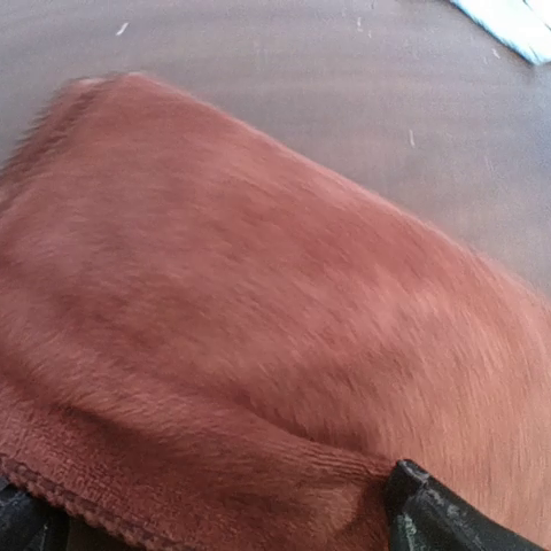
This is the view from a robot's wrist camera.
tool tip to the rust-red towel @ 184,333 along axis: 26 millimetres
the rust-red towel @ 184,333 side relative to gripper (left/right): left
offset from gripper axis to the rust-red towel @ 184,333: 12 millimetres to the left / 32 millimetres up
